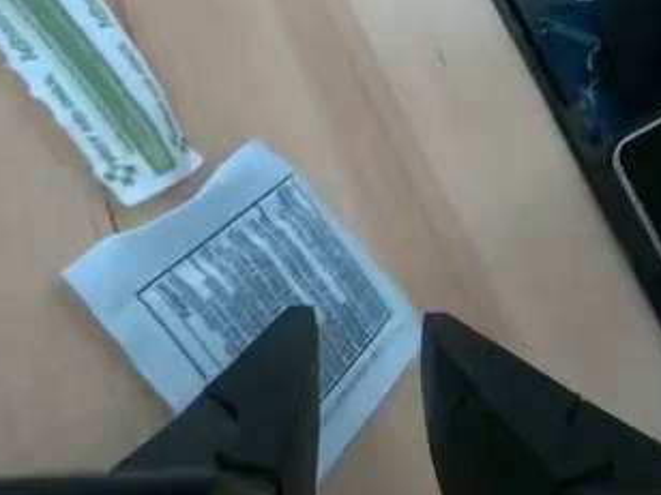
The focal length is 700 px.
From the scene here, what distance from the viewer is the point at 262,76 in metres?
0.15

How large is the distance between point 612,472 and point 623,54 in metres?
0.64

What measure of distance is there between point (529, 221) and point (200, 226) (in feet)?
0.33

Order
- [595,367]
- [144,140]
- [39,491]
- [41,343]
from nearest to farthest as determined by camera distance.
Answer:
[39,491] → [41,343] → [144,140] → [595,367]

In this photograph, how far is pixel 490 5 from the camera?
0.730 ft

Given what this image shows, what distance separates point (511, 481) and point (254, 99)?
97 mm

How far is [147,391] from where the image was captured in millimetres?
107

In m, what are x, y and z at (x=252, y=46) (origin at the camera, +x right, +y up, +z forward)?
(-0.017, 0.044, 0.149)

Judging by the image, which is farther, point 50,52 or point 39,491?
point 50,52

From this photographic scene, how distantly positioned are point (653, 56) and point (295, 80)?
549 mm

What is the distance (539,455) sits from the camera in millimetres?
65

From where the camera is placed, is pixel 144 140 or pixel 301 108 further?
pixel 301 108

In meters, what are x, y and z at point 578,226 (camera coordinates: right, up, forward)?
(0.071, 0.006, 0.200)

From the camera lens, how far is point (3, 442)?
9.2 cm

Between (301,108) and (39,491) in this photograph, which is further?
(301,108)

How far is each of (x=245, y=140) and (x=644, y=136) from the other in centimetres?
11.8

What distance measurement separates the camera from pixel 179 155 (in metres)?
0.13

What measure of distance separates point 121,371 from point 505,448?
6.0 cm

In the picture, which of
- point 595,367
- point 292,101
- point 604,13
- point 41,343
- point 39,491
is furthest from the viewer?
point 604,13

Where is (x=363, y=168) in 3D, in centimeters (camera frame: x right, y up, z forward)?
(0.7, 1.8, 15.6)

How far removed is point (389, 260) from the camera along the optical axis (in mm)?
149

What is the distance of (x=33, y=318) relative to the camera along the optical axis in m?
0.10

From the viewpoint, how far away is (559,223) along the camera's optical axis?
19.4cm
